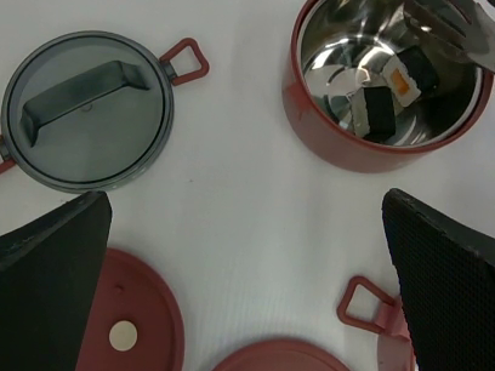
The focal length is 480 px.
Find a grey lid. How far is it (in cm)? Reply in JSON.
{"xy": [89, 101], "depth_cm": 36.7}
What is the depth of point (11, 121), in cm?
39.1
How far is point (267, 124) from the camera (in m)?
0.413
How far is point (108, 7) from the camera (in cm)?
43.9
